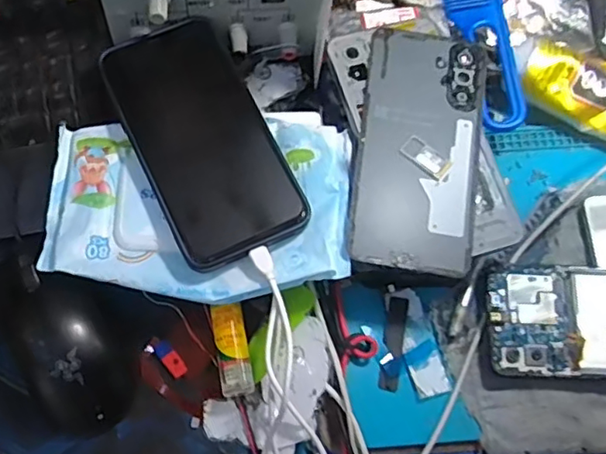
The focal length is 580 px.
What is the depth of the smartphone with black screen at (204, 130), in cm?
35.7
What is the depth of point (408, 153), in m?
0.353
